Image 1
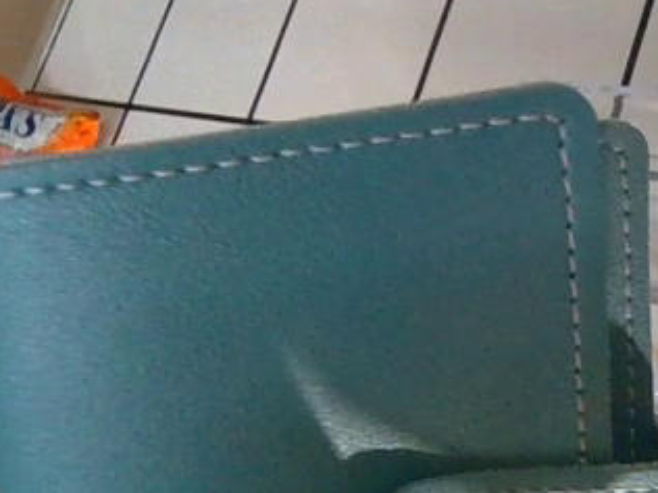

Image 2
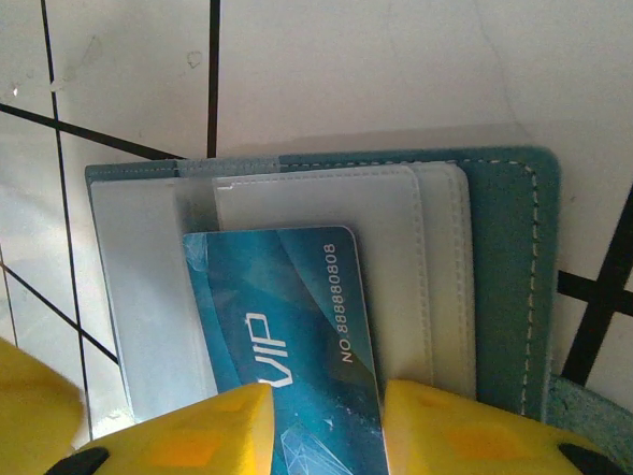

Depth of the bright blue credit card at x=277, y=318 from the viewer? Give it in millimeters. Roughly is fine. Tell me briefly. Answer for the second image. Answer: That's 101 mm.
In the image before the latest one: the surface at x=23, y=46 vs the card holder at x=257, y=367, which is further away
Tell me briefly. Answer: The surface at x=23, y=46 is further away.
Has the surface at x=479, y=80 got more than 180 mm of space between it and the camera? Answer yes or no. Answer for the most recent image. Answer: No
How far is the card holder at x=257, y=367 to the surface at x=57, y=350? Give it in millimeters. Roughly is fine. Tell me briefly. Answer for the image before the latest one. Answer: That's roughly 21 mm.
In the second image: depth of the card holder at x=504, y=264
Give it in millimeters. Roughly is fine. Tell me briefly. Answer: Around 73 mm.
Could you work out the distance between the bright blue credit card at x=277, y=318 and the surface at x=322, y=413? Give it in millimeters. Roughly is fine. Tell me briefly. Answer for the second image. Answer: Roughly 25 mm.
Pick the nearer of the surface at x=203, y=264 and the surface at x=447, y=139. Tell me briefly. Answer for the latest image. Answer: The surface at x=447, y=139 is closer.
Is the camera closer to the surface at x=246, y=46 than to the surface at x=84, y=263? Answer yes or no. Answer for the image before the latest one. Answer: No
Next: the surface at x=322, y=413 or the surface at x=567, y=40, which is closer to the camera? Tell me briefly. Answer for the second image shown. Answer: The surface at x=567, y=40 sits closer.
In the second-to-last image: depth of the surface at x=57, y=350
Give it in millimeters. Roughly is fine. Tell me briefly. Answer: Estimated at 91 mm.
